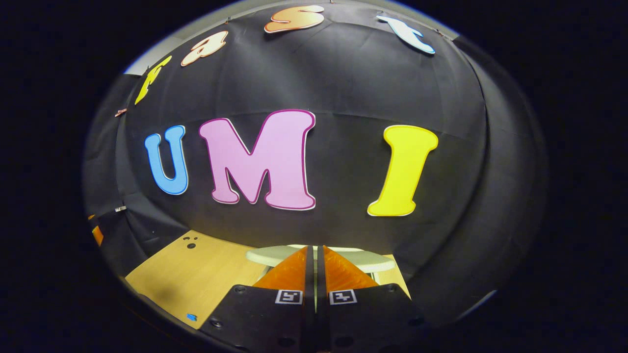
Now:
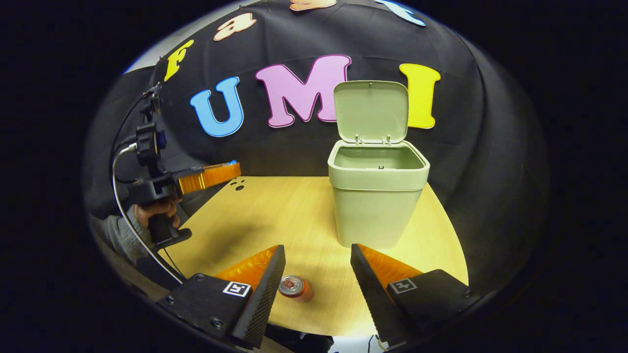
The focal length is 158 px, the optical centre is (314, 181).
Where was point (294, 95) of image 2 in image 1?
[238, 168]
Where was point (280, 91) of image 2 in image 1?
[223, 159]
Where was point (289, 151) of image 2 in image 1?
[235, 226]
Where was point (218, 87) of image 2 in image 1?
[166, 134]
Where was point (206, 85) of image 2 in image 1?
[158, 127]
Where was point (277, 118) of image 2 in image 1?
[221, 192]
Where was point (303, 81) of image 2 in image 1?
[249, 150]
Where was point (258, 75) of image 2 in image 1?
[201, 131]
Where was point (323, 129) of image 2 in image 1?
[273, 213]
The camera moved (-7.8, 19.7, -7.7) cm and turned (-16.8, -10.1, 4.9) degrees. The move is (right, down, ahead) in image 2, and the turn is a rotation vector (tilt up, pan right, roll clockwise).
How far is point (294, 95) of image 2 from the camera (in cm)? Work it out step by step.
In image 1: (238, 168)
Lens distortion: too large to triangulate
Depth by eye ≈ 47.9 cm
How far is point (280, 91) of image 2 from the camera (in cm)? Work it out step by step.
In image 1: (223, 159)
Lens distortion: too large to triangulate
Depth by eye ≈ 47.2 cm
